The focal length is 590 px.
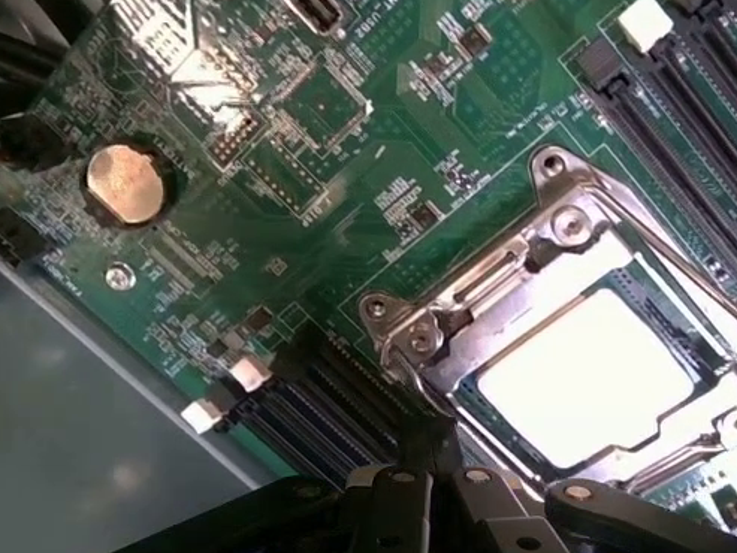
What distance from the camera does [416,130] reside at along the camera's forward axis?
0.135 m

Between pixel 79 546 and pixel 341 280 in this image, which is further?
pixel 79 546

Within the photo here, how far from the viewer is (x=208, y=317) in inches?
6.36

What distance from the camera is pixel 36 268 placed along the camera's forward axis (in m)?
0.161

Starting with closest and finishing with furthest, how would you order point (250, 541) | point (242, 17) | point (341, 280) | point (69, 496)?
point (250, 541) < point (242, 17) < point (341, 280) < point (69, 496)

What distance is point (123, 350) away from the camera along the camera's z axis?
167 millimetres

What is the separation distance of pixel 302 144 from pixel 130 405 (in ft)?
0.281

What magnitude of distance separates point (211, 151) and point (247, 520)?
0.087 m

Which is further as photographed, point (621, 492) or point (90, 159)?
point (90, 159)

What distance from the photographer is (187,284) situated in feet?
0.519

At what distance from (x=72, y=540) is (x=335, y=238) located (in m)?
0.126

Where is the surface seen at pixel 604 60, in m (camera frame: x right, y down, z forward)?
(0.044, -0.040, 0.107)

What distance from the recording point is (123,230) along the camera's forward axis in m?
0.154

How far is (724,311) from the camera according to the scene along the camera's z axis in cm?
13.9

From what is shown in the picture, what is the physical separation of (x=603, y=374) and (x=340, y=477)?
0.080m

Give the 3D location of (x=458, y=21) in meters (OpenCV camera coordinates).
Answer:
(0.019, -0.055, 0.124)

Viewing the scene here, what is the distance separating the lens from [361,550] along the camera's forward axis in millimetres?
83

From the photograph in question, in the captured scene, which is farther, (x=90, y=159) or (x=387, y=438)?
(x=387, y=438)

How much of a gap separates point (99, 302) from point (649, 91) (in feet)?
0.485

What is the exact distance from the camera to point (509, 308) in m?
0.141

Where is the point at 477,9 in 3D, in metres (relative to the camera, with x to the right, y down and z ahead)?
(0.023, -0.057, 0.123)

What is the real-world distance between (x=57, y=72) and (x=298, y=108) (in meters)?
0.059

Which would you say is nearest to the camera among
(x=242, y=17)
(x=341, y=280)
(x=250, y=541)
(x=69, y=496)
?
(x=250, y=541)
